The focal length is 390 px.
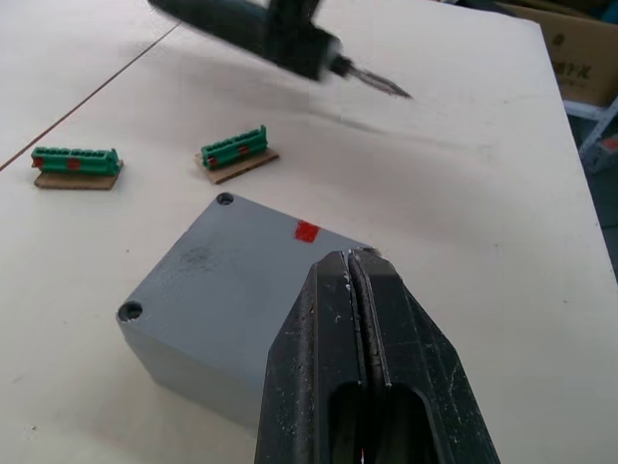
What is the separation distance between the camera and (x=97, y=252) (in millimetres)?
214

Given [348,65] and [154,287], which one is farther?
[348,65]

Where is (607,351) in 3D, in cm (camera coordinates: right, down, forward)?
(15.5, 6.2, 20.0)

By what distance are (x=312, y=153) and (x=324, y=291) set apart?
0.22 m

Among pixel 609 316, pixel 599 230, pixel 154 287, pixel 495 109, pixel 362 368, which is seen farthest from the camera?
pixel 495 109

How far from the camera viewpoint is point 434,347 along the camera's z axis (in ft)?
0.21

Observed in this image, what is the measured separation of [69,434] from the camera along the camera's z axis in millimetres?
155

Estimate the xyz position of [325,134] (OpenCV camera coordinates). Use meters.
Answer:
(0.013, -0.074, 0.297)

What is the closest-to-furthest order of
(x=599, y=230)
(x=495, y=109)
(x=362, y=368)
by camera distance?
(x=362, y=368), (x=599, y=230), (x=495, y=109)

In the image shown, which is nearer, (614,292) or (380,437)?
(380,437)

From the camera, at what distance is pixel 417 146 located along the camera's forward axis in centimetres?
29.9

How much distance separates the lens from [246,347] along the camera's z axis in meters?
0.12

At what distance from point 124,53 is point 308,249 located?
1.031 feet

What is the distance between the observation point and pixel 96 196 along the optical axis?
0.786ft

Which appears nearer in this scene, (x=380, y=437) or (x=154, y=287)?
(x=380, y=437)

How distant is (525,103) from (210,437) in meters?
0.37

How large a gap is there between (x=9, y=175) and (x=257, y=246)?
0.20 meters

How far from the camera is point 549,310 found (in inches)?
8.38

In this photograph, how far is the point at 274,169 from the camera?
268mm

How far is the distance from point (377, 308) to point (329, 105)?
0.28 m

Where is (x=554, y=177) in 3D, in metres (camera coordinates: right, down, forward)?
(0.184, -0.041, 0.290)

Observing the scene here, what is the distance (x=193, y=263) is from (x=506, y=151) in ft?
0.88

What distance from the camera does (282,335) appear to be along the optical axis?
0.07 metres
